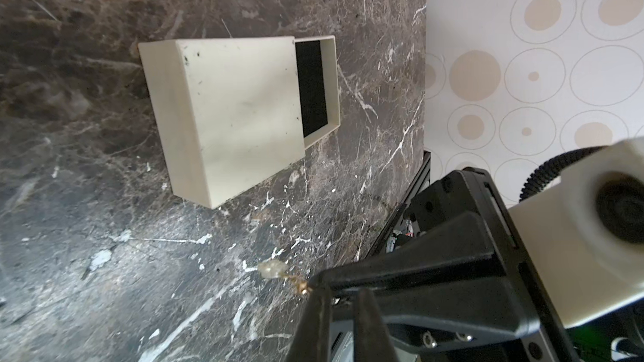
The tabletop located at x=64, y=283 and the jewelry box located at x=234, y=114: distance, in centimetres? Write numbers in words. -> Ten centimetres
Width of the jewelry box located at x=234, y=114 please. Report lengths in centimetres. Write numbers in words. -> Eight centimetres
